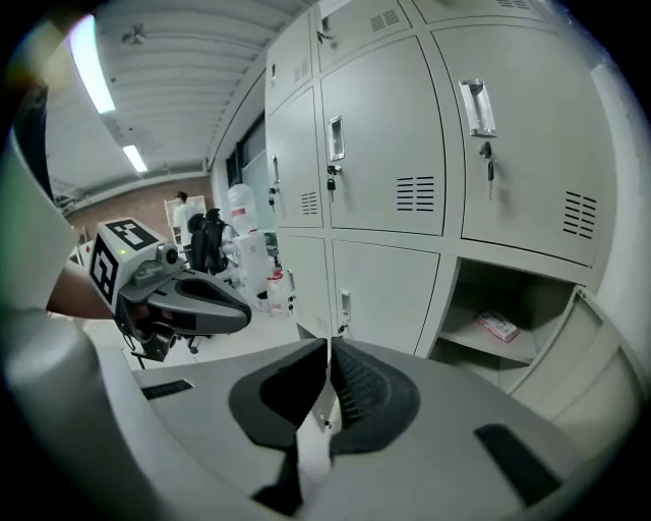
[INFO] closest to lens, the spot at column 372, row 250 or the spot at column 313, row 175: spot at column 372, row 250
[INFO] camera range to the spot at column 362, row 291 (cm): 40.9
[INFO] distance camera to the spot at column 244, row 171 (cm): 264.4
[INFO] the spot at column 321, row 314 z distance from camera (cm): 59.1
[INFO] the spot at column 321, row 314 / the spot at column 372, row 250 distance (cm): 35.9
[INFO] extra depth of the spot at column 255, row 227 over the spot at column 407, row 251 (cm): 132.9
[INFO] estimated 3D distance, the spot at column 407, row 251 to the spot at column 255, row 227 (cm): 168.6
